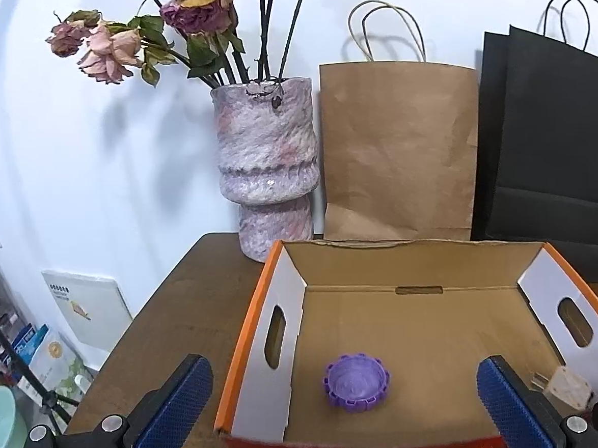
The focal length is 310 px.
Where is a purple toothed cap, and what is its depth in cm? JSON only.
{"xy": [356, 384], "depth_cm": 23.5}
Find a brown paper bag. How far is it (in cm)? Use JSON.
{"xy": [397, 150], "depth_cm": 36.5}
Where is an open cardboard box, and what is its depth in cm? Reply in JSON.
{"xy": [265, 329], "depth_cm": 24.3}
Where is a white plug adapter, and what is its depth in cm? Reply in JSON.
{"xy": [569, 385], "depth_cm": 20.0}
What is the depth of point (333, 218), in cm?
43.1
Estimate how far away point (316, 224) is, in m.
0.477
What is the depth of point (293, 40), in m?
0.346
